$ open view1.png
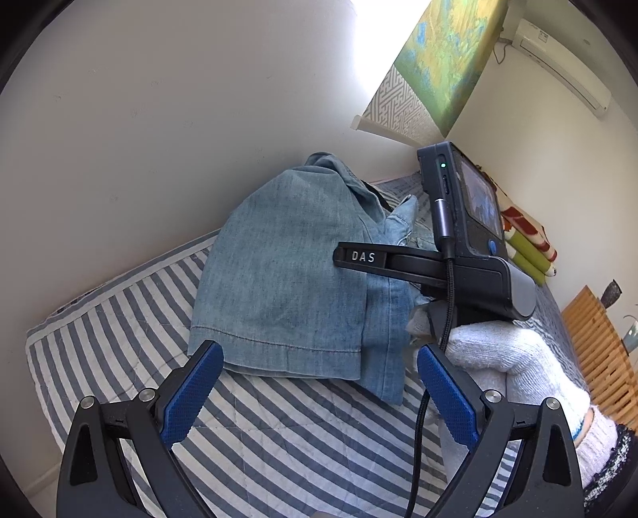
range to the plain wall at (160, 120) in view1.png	178 millimeters
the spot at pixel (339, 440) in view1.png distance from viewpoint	206 millimeters
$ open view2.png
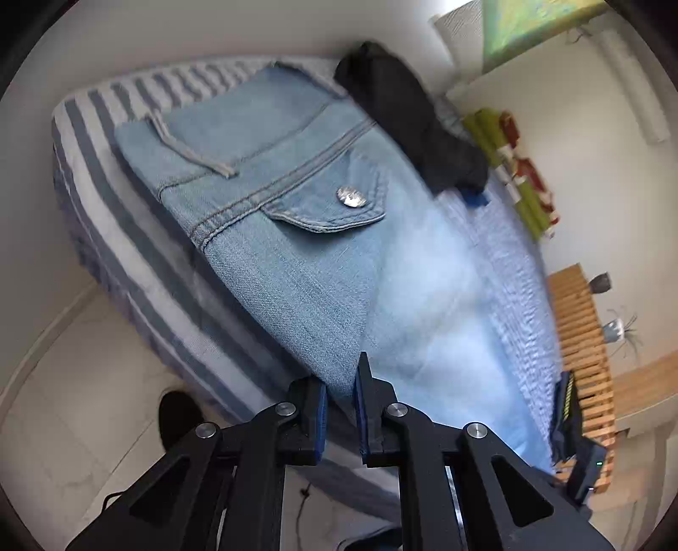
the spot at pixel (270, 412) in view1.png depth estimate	207 millimeters
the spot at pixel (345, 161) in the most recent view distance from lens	194 millimeters
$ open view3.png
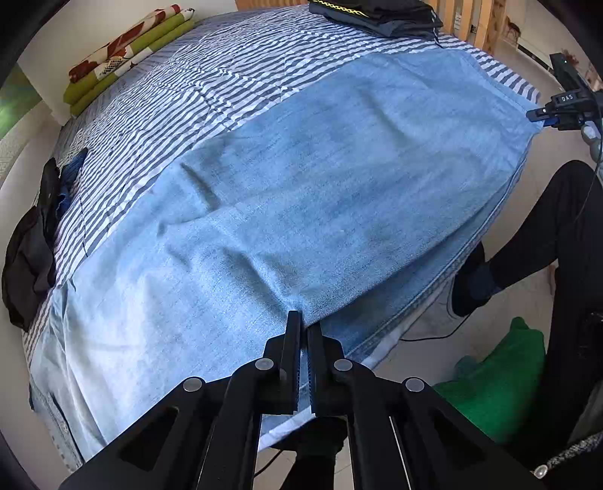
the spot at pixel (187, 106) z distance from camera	275 millimeters
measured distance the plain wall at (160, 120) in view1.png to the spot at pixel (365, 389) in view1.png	370 millimeters
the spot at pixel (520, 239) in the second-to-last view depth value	787 millimeters
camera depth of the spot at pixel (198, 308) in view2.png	123 millimeters
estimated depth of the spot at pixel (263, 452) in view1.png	175 millimeters
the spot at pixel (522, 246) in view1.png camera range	1060 millimeters
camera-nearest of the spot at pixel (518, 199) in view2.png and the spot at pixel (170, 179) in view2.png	The spot at pixel (170, 179) in view2.png
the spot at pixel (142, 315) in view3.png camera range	166 millimeters
